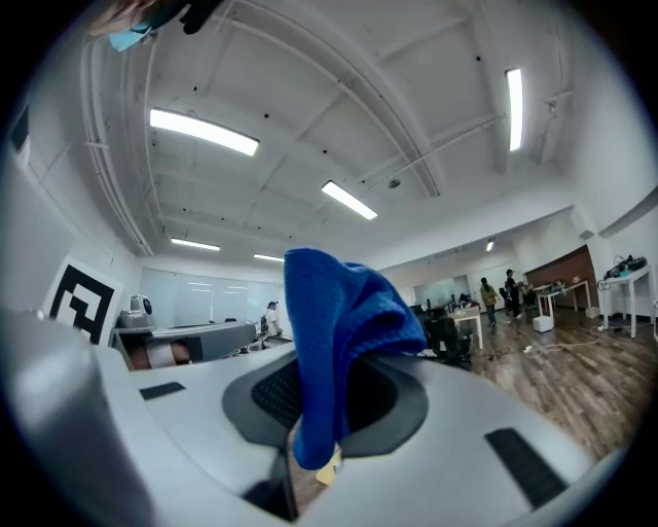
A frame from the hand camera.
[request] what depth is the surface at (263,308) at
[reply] 5.07 m
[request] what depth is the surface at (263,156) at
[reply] 2.27 m
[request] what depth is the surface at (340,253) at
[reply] 4.95 m
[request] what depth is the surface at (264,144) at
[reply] 2.04 m
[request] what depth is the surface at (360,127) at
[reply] 1.86 m
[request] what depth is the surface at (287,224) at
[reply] 4.43 m
